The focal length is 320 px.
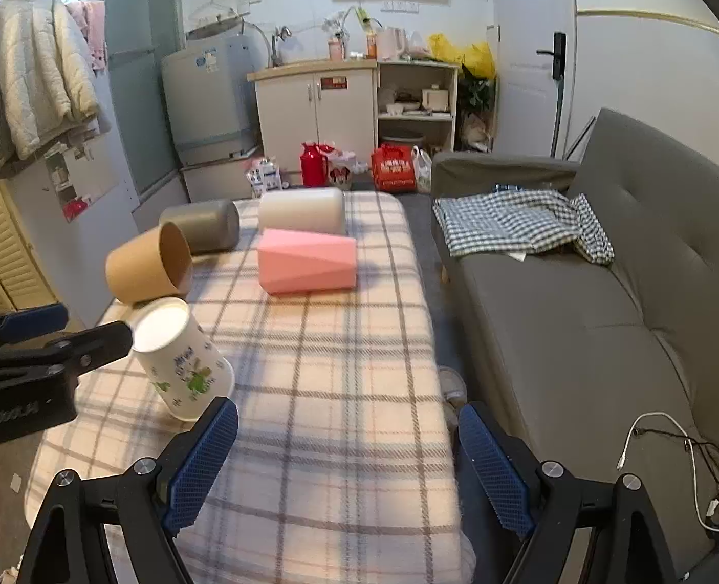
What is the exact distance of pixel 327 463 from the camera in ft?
0.64

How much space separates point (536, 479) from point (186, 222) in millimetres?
434

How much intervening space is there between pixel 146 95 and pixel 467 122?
2076mm

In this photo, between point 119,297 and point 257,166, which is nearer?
point 119,297

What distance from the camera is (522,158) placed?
0.94 meters

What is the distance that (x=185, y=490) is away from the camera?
6.3 cm

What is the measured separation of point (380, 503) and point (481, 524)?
0.54m

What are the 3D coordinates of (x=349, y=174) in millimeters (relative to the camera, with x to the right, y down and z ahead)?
(-52, -675, 1730)

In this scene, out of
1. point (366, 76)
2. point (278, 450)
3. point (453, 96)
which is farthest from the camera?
point (453, 96)

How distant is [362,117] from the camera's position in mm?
1683

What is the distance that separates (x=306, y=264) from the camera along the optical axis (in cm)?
30.1

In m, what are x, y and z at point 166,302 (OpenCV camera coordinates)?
(-0.144, 0.005, 0.205)

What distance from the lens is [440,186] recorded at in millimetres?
998

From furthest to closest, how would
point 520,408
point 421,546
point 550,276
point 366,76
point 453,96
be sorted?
1. point 453,96
2. point 366,76
3. point 550,276
4. point 520,408
5. point 421,546

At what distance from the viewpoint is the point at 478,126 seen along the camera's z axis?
6.208ft

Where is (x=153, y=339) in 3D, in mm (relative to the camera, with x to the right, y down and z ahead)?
(-139, 30, 179)

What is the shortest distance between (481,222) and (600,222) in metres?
0.41

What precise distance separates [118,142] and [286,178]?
1098mm

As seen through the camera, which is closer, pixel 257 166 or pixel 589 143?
pixel 589 143

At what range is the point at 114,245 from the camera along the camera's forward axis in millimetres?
1170

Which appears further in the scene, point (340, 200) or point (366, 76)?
point (366, 76)

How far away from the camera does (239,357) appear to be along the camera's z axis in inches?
10.55

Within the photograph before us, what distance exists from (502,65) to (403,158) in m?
0.98
